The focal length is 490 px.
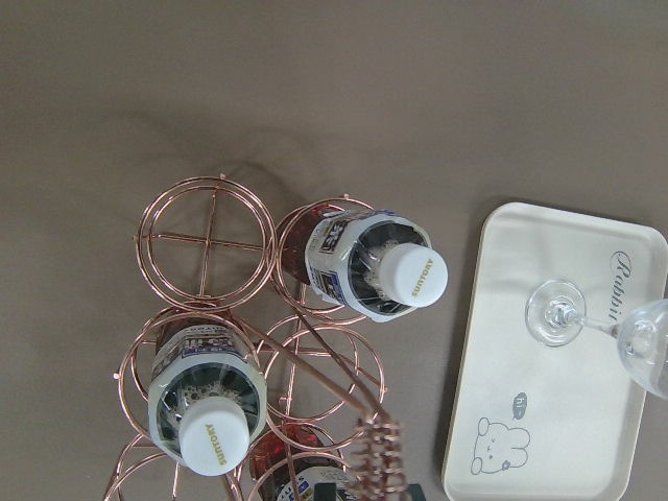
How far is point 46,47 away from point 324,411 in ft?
1.27

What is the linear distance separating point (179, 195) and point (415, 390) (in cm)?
28.7

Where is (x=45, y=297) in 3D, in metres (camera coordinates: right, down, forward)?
(-0.236, 0.036, 0.395)

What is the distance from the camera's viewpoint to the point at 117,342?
41.0 centimetres

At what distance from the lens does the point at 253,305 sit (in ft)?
1.42

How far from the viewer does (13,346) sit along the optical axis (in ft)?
1.29

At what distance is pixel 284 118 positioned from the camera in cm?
42.7

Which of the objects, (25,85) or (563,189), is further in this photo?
(563,189)

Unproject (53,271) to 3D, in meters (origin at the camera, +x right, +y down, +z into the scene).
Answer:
(-0.229, 0.015, 0.395)

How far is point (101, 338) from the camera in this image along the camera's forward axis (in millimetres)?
407

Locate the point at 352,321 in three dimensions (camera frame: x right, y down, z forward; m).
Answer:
(0.016, 0.064, 0.450)

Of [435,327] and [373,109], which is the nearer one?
[373,109]

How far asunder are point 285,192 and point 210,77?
0.12 meters

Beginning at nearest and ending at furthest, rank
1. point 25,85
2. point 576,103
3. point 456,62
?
point 25,85, point 456,62, point 576,103

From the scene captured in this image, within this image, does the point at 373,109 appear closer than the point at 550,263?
Yes

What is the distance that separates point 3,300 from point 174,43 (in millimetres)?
251

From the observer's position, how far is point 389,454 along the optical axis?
0.28 meters

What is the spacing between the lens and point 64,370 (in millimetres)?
402

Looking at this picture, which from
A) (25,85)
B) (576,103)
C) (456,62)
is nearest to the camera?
(25,85)

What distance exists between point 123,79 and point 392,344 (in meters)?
0.33

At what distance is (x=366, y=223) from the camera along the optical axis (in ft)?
0.88

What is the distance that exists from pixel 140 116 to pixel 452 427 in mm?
406

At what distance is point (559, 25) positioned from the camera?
481 millimetres
